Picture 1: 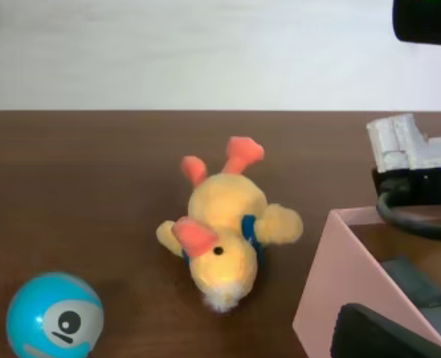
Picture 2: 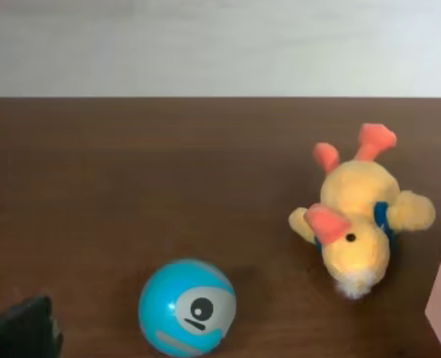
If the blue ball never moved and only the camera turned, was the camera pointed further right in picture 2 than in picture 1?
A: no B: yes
A
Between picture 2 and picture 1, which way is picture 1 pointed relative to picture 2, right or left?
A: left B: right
B
